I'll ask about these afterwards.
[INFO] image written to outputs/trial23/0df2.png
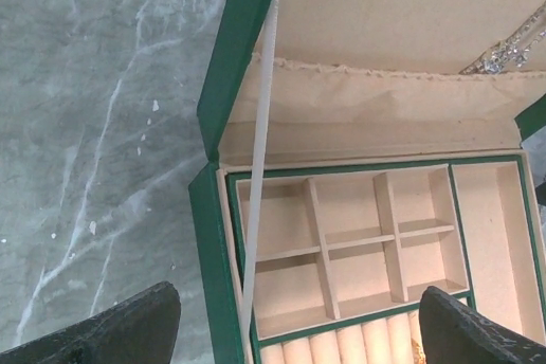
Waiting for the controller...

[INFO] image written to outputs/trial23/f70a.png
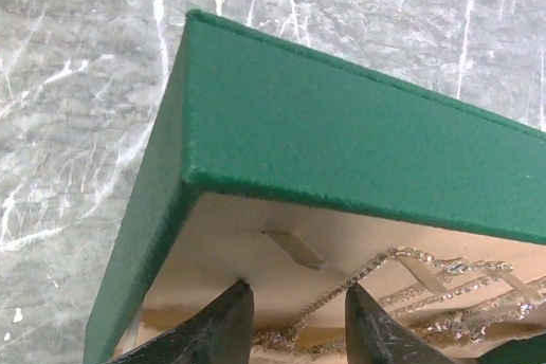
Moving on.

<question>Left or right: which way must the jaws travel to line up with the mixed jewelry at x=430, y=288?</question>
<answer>Right</answer>
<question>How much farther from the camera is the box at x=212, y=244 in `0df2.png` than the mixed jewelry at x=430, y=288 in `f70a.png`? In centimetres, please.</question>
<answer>8.2 centimeters</answer>
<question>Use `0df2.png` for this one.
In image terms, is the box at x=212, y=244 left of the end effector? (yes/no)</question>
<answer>Yes</answer>
